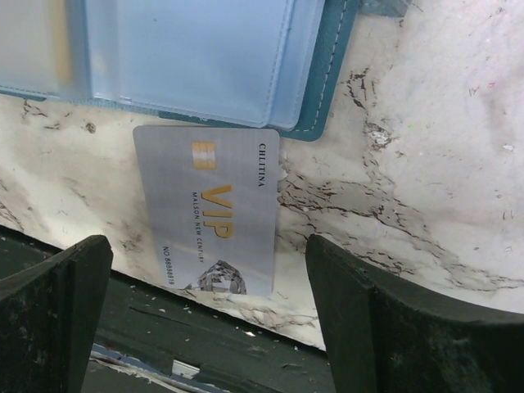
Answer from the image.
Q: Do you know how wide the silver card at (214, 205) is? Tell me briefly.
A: About 56 mm, judging by the image.
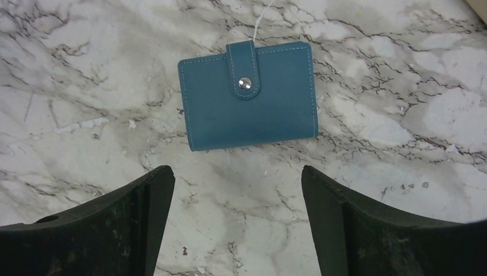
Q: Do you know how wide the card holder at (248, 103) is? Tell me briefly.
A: About 103 mm, judging by the image.
